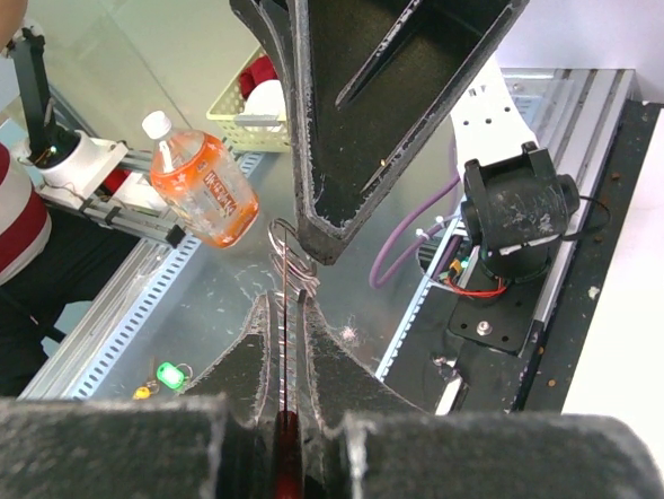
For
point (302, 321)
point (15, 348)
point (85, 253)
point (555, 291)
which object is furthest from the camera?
point (85, 253)

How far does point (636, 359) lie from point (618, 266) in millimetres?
95

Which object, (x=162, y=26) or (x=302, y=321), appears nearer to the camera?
(x=302, y=321)

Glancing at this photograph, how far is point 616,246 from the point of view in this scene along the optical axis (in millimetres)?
507

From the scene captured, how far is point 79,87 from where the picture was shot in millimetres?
1717

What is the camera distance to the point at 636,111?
0.596 meters

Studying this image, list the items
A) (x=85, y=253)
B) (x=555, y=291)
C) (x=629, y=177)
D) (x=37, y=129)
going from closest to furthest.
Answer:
(x=555, y=291)
(x=629, y=177)
(x=37, y=129)
(x=85, y=253)

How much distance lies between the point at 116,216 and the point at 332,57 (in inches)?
29.26

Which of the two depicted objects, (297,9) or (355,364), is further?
(297,9)

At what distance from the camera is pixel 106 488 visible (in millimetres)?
29

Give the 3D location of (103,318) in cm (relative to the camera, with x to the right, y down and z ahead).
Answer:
(-33.2, 10.1, 68.0)

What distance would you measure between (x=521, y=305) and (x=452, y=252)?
3.88 inches

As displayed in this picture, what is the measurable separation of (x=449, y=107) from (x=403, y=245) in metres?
0.453

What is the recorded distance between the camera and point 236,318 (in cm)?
59.7

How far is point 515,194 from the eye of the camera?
0.404 meters

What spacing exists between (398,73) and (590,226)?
0.468 m

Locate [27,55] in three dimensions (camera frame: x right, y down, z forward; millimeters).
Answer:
(-506, -322, 764)

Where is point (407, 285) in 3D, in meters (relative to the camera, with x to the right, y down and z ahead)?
(0.083, 0.040, 0.550)

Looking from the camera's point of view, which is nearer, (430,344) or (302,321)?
(302,321)

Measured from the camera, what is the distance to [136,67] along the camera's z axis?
1.534m

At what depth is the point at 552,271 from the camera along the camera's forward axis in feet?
1.634

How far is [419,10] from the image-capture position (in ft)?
0.450

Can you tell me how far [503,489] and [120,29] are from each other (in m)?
1.713
